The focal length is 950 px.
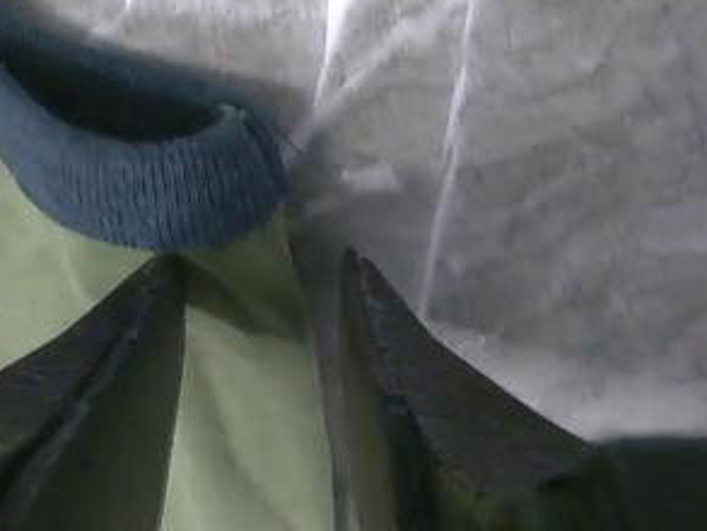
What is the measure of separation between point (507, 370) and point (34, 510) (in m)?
0.10

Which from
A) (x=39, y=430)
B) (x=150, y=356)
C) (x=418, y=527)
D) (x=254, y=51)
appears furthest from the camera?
(x=254, y=51)

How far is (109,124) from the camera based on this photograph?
15.1 centimetres

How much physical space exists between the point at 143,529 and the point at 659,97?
0.09 meters

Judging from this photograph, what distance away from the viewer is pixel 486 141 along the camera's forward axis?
138mm

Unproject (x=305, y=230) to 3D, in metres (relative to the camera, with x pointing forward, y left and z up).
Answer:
(0.153, 0.008, 0.006)

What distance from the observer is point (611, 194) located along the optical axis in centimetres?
13.6

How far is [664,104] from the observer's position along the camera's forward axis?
5.05 inches

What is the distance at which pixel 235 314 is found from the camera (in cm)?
16.0

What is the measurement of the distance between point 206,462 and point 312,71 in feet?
0.25

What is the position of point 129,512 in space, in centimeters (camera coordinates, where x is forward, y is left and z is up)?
(10.8, 2.5, -2.7)

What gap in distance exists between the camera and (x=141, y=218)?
5.36 inches

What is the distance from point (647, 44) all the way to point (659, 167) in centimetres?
1.7

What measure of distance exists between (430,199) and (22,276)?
0.08 meters

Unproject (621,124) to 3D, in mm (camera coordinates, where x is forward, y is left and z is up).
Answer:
(131, -37, 20)

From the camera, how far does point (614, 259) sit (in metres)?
0.14

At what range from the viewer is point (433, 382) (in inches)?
3.72

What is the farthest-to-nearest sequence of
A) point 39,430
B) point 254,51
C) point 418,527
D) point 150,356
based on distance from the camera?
point 254,51
point 150,356
point 39,430
point 418,527

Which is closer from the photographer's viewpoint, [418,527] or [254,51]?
[418,527]

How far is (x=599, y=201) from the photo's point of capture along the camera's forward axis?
0.450 feet

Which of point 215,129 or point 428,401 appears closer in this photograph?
point 428,401

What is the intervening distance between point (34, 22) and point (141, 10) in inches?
0.79
